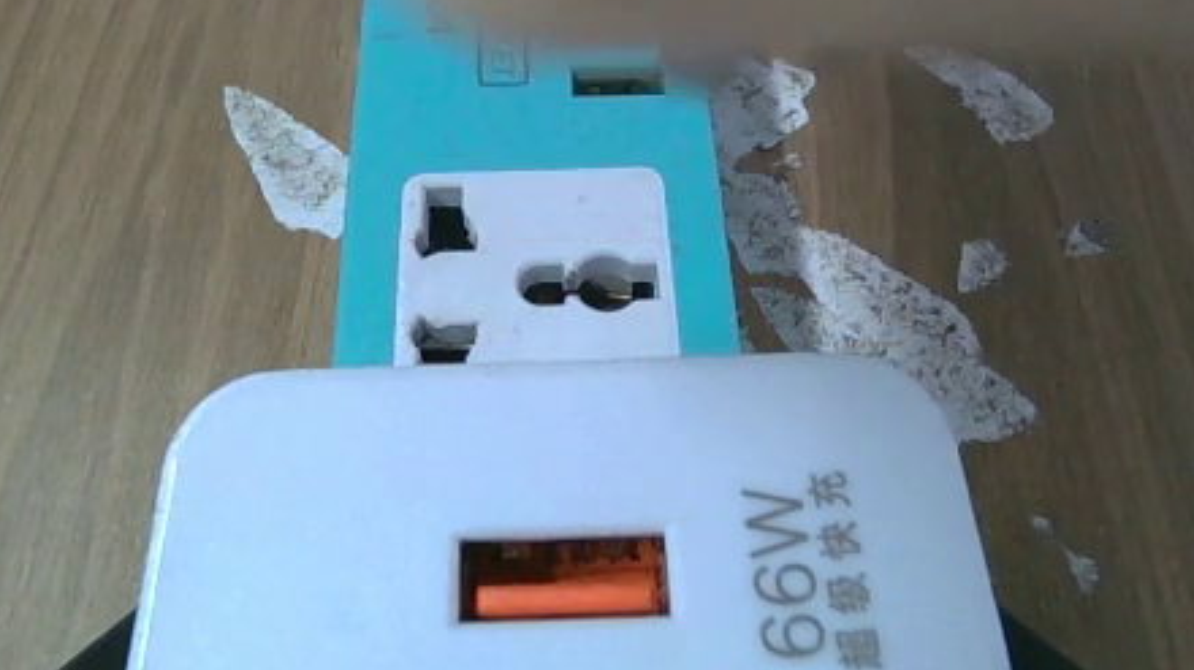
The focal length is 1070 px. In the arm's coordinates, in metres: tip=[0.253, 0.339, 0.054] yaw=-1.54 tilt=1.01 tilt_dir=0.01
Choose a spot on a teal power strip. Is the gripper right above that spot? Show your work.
Teal power strip: at (451, 101)
Where the gripper would land: (565, 607)
Gap right in the image ~ -0.014 m
Gap up in the image ~ 0.069 m
Image right, in the arm's axes = (cos(yaw), sin(yaw)) = (cos(-1.54), sin(-1.54)) = (0.031, -1.000)
Image up, in the arm's axes = (-sin(yaw), cos(yaw)) = (1.000, 0.031)
Move = gap right * image right + gap up * image up = -0.014 * (0.031, -1.000) + 0.069 * (1.000, 0.031) = (0.069, 0.016) m
Target = tip + move = (0.253, 0.339) + (0.069, 0.016) = (0.322, 0.355) m
Length of the move = sqrt(0.069**2 + 0.016**2) = 0.071 m
Lined up (within 0.02 m)? 0.071 >= 0.02, so no
